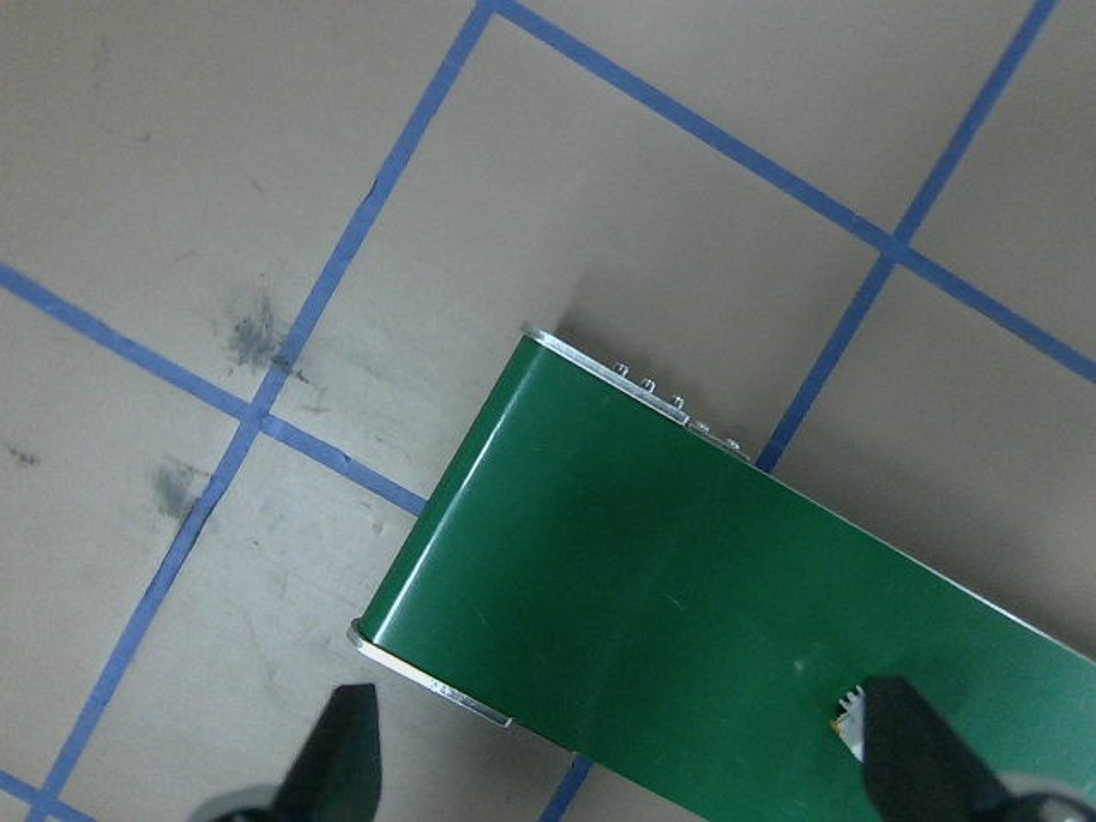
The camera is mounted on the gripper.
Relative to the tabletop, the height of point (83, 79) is 0.0 centimetres.
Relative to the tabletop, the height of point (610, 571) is 6.8 centimetres.
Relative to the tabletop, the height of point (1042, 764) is 6.6 centimetres.
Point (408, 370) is 0.0 centimetres above the tabletop.
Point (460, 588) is 6.9 centimetres above the tabletop.
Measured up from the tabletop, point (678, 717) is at 6.8 centimetres.
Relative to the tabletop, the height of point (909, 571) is 6.8 centimetres.
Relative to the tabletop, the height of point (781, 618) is 6.7 centimetres.
